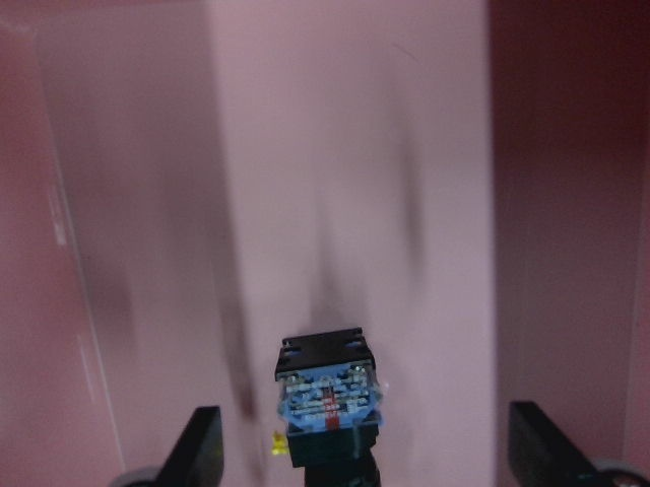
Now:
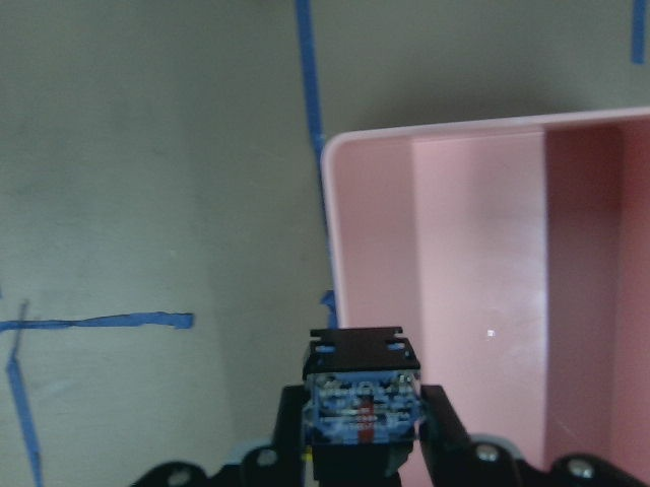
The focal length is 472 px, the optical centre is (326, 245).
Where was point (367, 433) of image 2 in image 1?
moved
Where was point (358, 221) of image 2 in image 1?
[101, 166]
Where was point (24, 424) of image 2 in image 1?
out of view
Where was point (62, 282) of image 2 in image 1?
out of view
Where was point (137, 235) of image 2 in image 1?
out of view
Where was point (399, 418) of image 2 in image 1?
moved
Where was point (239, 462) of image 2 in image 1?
on the gripper
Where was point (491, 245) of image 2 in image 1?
[379, 217]
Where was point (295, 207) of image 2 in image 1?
out of view
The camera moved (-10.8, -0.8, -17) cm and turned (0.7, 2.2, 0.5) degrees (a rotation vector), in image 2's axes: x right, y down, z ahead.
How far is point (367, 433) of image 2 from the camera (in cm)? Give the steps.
Match in image 1: it moved, so can't triangulate
Estimated depth ≈ 13.6 cm
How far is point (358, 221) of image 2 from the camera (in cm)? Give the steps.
Match in image 1: (101, 166)
Lens distortion: small
Without the rotation = (101, 166) rotated by (-0.7, -2.2, -0.5) degrees = (78, 173)
Parallax in x = 78 − 358 = -280 px
Pixels from centre = 78 − 326 = -248 px
Depth = (focal length × move right − pixels from centre × move ahead) / parallax = (472 × (-10.8) − (-248) × (-17)) / (-280) = (-5097.6 − 4216) / (-280) = -9313.6 / (-280) = 33.3 cm
